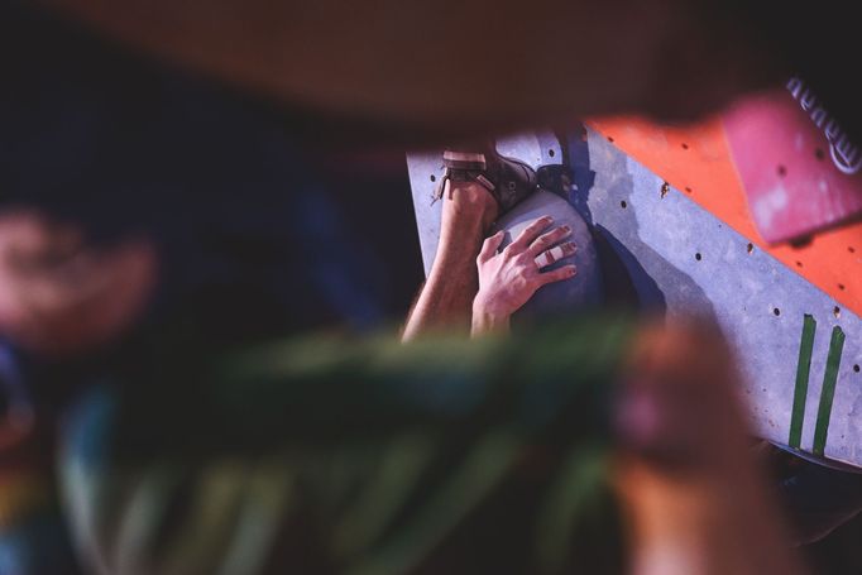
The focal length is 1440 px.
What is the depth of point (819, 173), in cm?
246.4
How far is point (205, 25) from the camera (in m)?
1.436
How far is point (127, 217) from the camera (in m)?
1.420
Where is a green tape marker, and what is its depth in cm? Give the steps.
Pixel: (801, 382)
Edge pixels: (794, 446), (809, 315)
Size in pixels = sqrt((809 - 794)**2 + (446 - 315)**2) = 132 px
Real size ~ 25.0 cm
Distance from the camera = focal length * real size / size in pixels = 1440 * 25.0 / 132 = 272.7 cm
